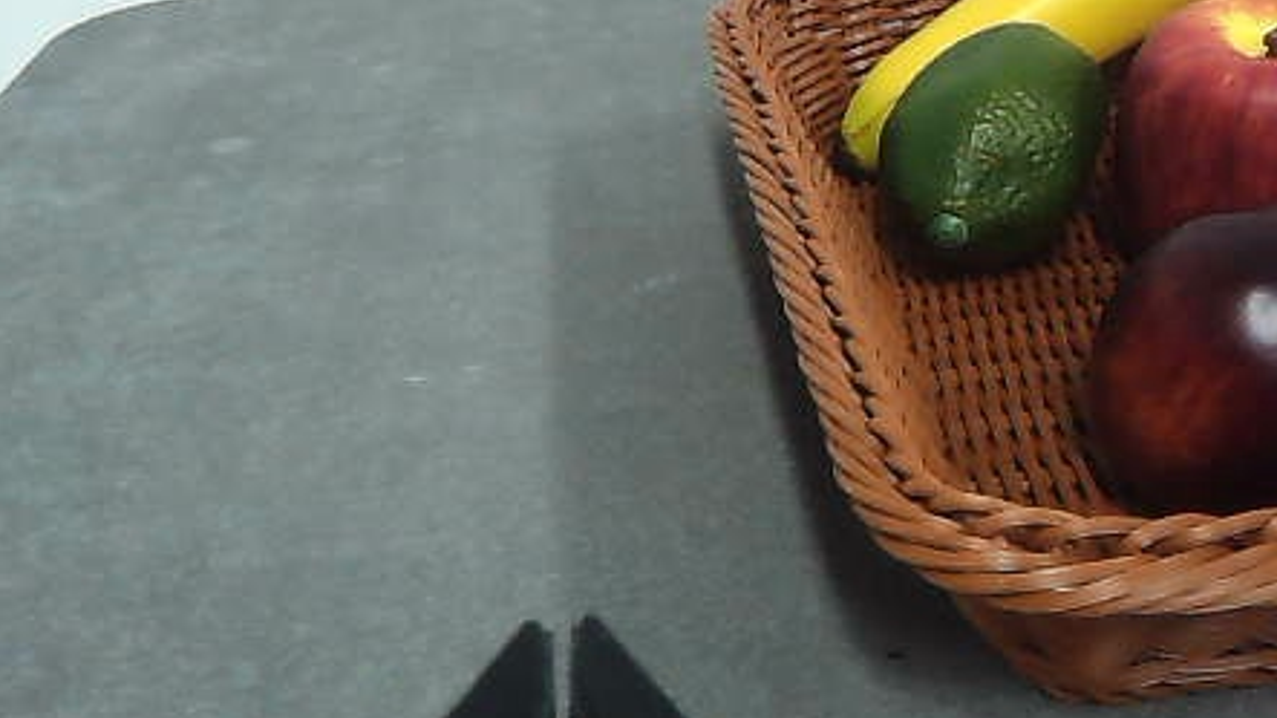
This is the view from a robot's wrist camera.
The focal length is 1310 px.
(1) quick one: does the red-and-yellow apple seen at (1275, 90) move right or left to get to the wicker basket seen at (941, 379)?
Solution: left
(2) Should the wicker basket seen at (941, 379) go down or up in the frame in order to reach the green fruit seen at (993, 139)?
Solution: up
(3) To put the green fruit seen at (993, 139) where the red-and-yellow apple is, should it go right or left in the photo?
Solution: right
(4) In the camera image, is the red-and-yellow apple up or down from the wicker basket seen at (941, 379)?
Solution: up
